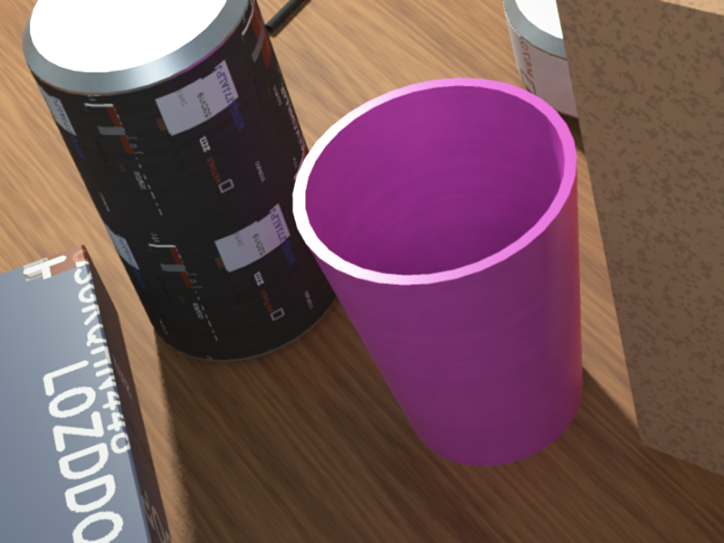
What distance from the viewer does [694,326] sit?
45.7 centimetres

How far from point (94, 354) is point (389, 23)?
0.634 ft

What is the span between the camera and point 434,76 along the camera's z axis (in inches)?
25.21

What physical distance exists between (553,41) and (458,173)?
9.2 centimetres

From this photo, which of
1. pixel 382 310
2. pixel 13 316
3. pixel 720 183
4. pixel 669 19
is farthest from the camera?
pixel 13 316

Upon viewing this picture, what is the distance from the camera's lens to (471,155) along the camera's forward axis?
20.06 inches

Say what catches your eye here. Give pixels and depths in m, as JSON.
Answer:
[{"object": "cup", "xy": [450, 210], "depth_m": 0.523}]

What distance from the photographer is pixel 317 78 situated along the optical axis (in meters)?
0.65

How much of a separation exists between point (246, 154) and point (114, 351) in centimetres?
8.2

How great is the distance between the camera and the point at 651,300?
460mm

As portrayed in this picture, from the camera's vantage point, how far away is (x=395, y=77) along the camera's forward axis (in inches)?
25.38

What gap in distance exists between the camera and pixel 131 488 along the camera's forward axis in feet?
1.64

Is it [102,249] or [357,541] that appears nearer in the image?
[357,541]

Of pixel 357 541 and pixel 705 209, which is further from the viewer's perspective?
pixel 357 541

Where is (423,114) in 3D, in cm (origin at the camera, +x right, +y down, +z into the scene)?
(1.7, -4.3, 50.2)

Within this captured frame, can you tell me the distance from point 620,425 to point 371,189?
0.10 meters

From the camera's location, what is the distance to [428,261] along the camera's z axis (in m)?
0.53

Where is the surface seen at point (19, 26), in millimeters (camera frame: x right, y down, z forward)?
(-135, -96, 717)
